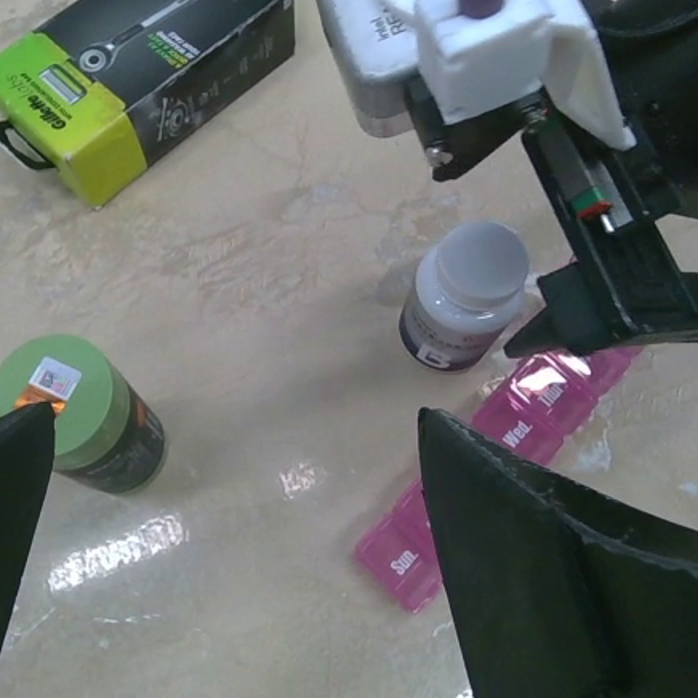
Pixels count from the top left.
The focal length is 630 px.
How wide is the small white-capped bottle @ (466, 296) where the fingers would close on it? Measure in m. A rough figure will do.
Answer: Best guess: 0.05 m.
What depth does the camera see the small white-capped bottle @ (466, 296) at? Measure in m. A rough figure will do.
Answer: I'd say 0.27 m.
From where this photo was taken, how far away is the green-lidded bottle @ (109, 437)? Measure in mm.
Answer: Looks like 245 mm.
